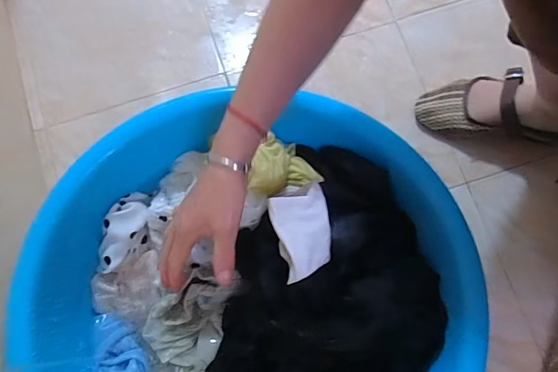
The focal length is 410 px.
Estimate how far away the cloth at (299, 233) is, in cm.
42.7
